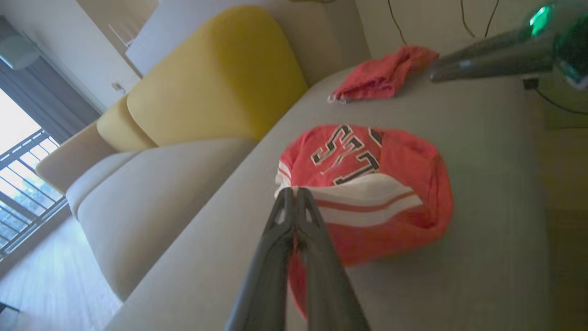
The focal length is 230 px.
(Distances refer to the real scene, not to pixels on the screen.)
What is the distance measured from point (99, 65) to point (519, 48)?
2.572 meters

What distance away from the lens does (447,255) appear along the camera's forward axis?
20.0cm

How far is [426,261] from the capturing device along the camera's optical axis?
20.1cm

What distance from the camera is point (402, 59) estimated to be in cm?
40.2

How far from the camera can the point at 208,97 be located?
79.5 cm

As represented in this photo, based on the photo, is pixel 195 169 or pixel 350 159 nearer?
pixel 350 159

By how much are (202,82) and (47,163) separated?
2.359 meters

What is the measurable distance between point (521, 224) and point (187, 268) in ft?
1.332

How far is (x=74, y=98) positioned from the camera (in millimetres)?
2706

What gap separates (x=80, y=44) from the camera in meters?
1.713

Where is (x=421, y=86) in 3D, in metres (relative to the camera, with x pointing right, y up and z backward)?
(0.235, 0.163, -0.407)

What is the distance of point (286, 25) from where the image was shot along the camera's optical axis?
0.778m

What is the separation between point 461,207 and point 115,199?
1079 millimetres

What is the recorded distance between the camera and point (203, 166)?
69.0 cm

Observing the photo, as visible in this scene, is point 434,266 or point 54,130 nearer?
point 434,266

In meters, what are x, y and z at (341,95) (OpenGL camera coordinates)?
(0.097, 0.164, -0.461)

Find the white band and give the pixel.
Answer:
(363, 198)

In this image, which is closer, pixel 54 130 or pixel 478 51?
pixel 478 51
